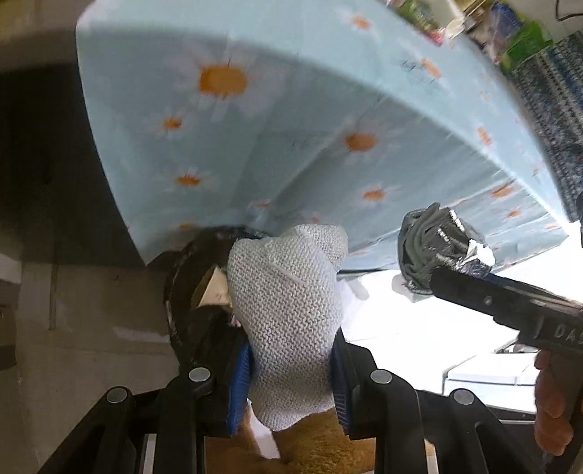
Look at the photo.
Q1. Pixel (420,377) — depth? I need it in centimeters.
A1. About 119.5 centimeters

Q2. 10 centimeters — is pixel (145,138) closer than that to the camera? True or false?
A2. False

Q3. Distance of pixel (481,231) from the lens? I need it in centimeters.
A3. About 38.9 centimeters

